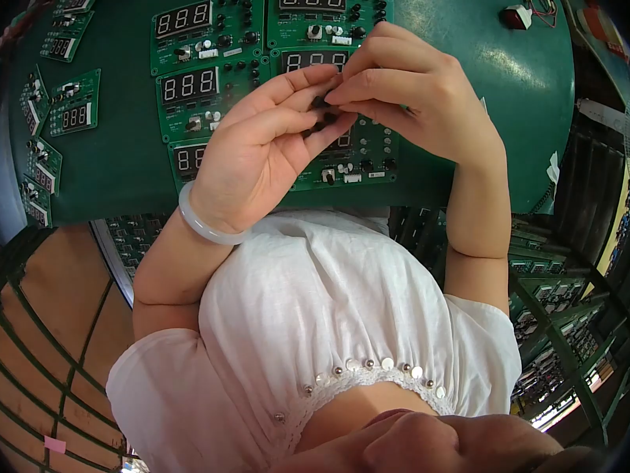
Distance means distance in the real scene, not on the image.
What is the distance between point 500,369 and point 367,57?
29.0cm

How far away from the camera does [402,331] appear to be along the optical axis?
189mm

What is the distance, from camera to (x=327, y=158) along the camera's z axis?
238 mm

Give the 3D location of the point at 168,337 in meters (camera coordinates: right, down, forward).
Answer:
(-0.123, 0.085, 0.165)

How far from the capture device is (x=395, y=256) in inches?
9.11

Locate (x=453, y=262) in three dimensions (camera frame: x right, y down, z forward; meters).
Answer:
(0.199, 0.036, 0.307)

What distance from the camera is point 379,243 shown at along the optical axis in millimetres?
235

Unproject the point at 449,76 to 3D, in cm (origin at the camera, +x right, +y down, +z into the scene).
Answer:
(7.8, -9.3, 10.1)

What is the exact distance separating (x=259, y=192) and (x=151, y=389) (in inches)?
6.52

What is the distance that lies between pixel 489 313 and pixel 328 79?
27.5 cm

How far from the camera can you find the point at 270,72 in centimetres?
18.5

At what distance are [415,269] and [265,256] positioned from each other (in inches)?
5.76

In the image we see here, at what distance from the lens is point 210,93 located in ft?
0.60

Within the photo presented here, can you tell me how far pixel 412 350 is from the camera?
0.609 feet

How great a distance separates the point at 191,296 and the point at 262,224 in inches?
4.97

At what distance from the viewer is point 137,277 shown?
0.23 metres

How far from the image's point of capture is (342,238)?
23.4 cm
